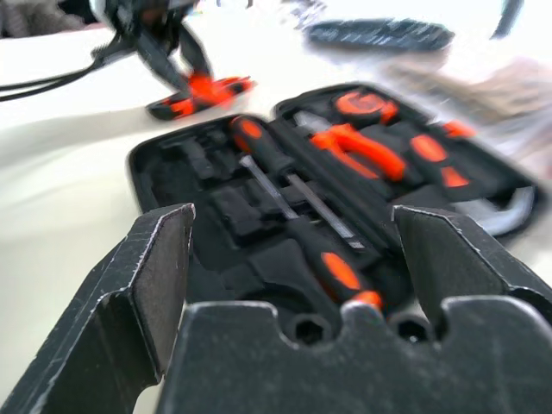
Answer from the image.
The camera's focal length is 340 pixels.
How far back from the lens is point (48, 202)? Tell me briefly.
Around 301 millimetres.

What's the depth of point (436, 90) in this frame? Tell me briefly.
Depth: 434 millimetres.

What depth would a depth sensor at the camera report for point (420, 87)? Tell me briefly.
Estimated at 446 millimetres.

